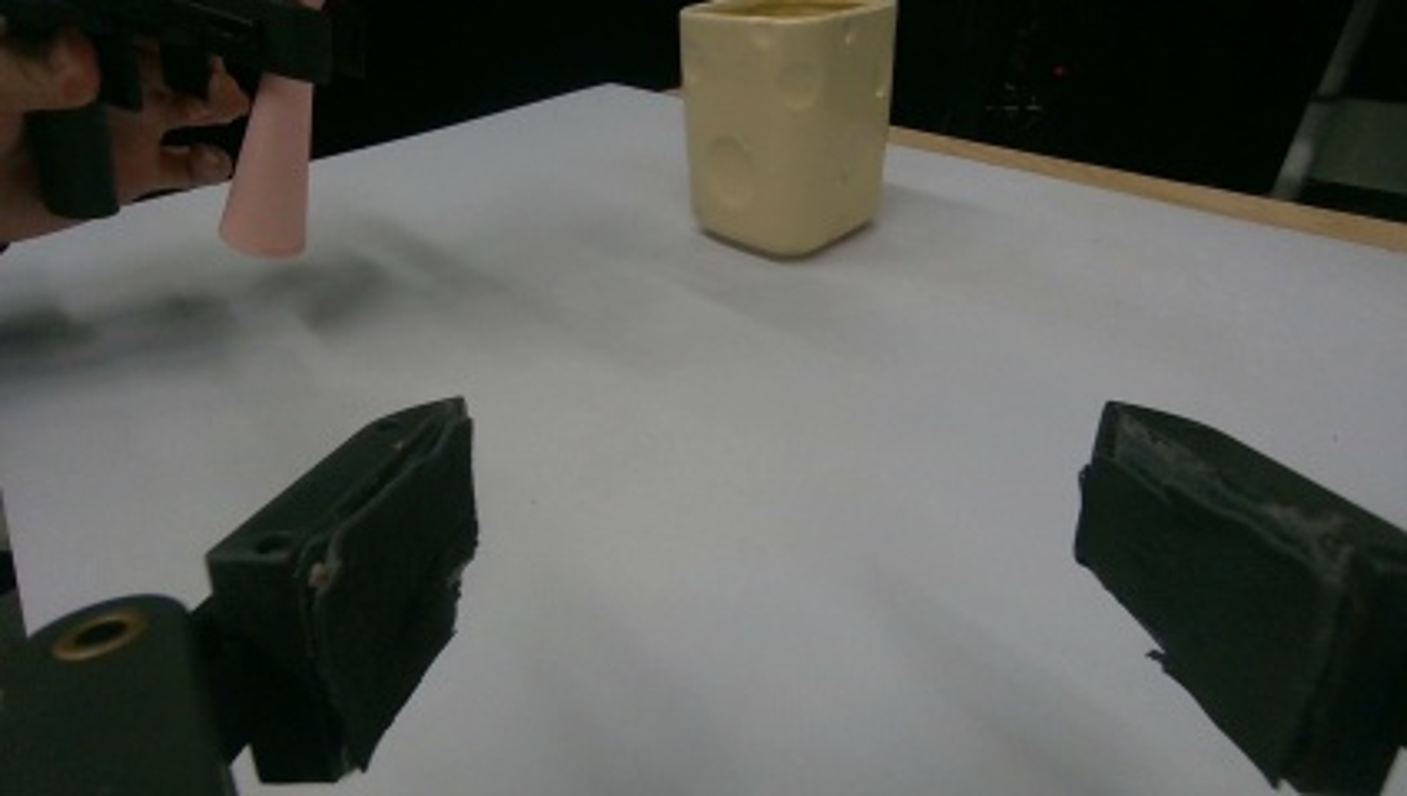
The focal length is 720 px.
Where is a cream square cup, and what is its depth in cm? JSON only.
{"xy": [784, 58], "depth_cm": 30.0}
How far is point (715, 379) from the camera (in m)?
0.281
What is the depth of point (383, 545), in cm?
7.0
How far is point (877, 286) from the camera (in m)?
0.335
